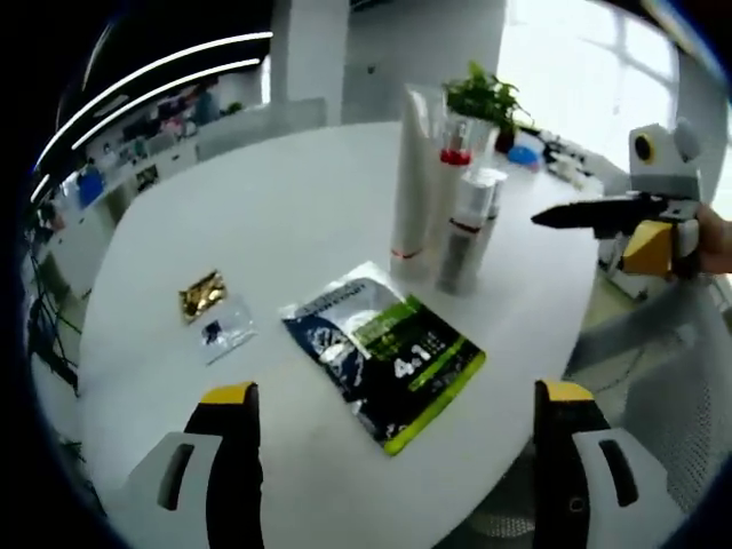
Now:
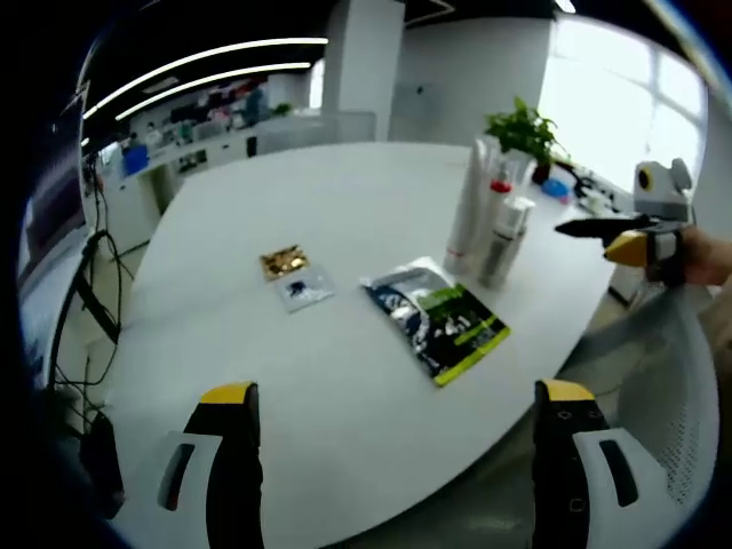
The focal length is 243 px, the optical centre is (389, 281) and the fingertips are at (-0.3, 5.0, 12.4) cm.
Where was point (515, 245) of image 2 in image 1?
[484, 233]
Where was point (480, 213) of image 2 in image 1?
[430, 196]
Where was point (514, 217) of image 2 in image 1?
[479, 198]
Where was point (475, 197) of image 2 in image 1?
[420, 174]
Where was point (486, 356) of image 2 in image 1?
[454, 399]
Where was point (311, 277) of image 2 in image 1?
[227, 314]
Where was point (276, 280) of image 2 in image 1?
[193, 323]
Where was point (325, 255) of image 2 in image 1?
[247, 279]
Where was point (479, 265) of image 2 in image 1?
[438, 265]
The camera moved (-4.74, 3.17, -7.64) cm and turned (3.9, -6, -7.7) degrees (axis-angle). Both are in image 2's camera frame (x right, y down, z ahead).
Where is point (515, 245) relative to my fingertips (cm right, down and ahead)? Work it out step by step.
In image 1: (484, 233)
Lens distortion: too large to triangulate
Depth by eye: about 28.3 cm
Right of the camera: about 16.4 cm
Down from the camera: about -4.7 cm
Offset = (right, down, depth) - fingertips = (16.4, -4.7, 28.3) - (-0.3, 5.0, 12.4) = (16.7, -9.7, 15.9) cm
Between the fingers? no
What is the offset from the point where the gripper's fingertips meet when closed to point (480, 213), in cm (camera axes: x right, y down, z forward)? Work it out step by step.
In image 1: (430, 196)
Lens distortion: too large to triangulate
Depth by eye: about 28.0 cm
Right of the camera: about 11.5 cm
Down from the camera: about -8.5 cm
Offset = (right, down, depth) - fingertips = (11.5, -8.5, 28.0) - (-0.3, 5.0, 12.4) = (11.8, -13.5, 15.6) cm
Between the fingers? no
